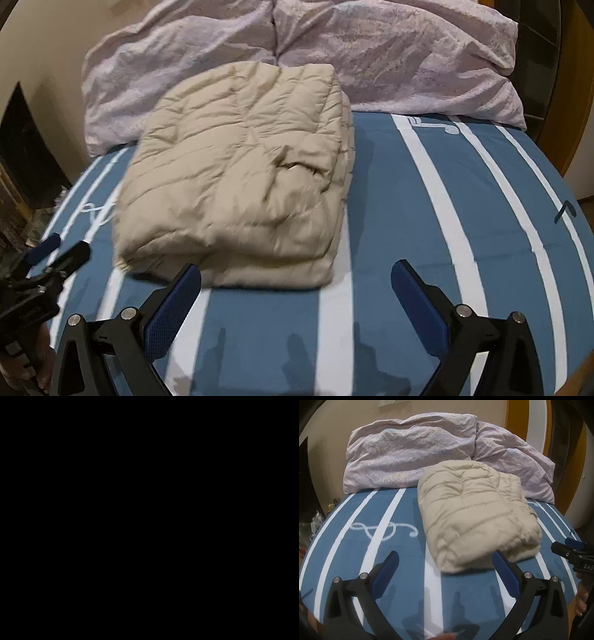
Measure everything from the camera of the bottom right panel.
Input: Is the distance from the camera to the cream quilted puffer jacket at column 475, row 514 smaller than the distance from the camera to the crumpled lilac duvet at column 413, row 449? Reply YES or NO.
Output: YES
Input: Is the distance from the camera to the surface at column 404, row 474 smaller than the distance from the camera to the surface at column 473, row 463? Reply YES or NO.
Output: NO
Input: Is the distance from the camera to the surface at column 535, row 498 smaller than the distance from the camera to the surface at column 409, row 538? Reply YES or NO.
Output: NO
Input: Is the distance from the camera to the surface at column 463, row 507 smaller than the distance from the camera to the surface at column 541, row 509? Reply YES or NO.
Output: YES
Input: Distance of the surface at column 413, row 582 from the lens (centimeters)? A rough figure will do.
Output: roughly 17 cm
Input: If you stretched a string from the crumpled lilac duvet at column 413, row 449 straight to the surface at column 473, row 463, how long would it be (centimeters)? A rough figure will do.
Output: roughly 25 cm
